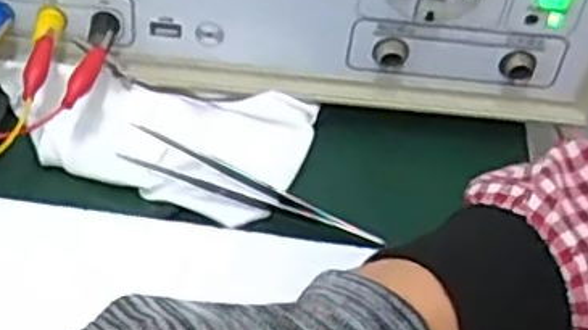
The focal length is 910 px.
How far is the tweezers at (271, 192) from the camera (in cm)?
40.2
